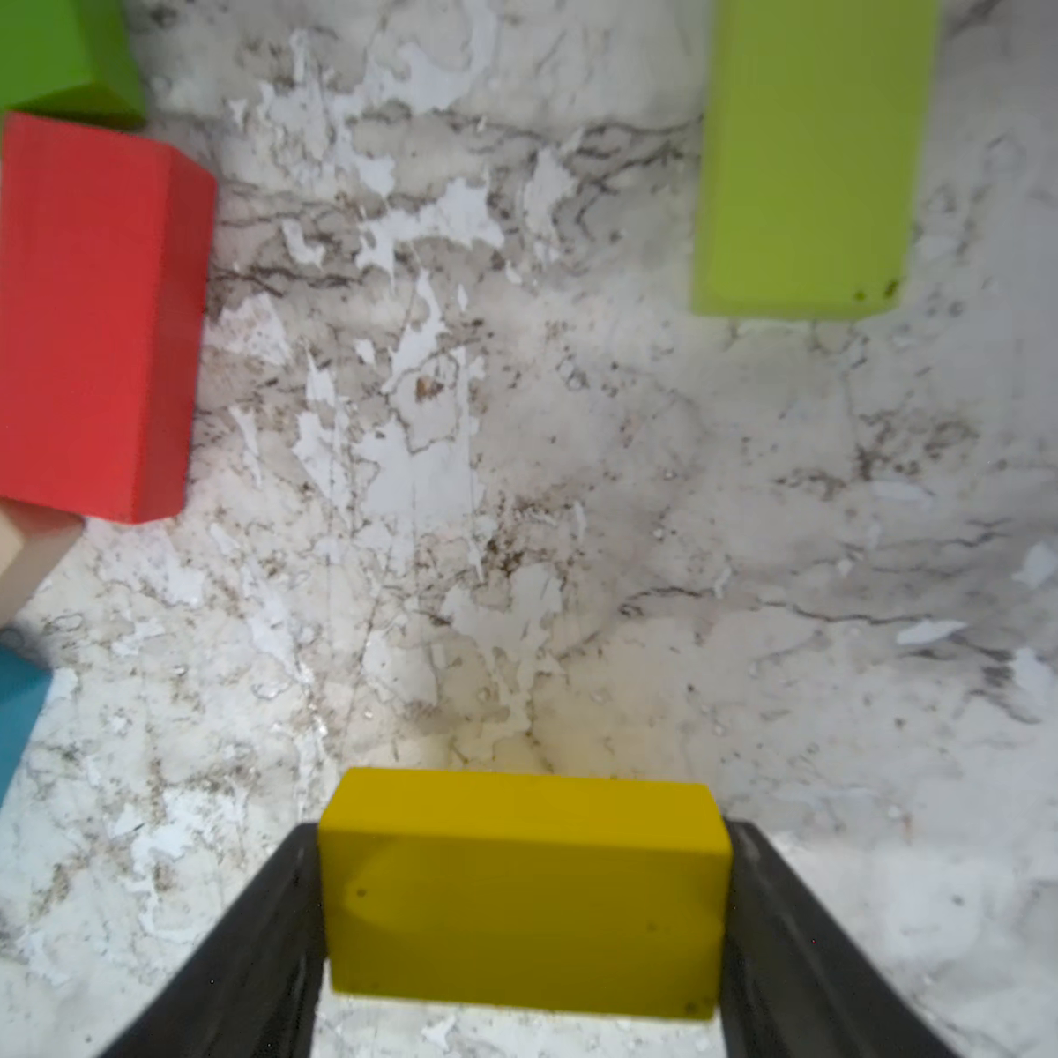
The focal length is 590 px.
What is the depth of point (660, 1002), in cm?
8.6
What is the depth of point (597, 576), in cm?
11.6
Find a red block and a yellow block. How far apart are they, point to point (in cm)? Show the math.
Red block: at (108, 204), depth: about 9.8 cm
Yellow block: at (507, 890), depth: about 8.3 cm
Difference in the image plane: about 11.8 cm
Depth difference = 9.8 - 8.3 = 1.5 cm
Distance = sqrt(difference in the image plane^2 + depth difference^2) = sqrt(11.8^2 + 1.5^2) = 11.9 cm
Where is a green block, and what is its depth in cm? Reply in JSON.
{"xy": [37, 56], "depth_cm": 9.6}
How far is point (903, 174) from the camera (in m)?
0.089
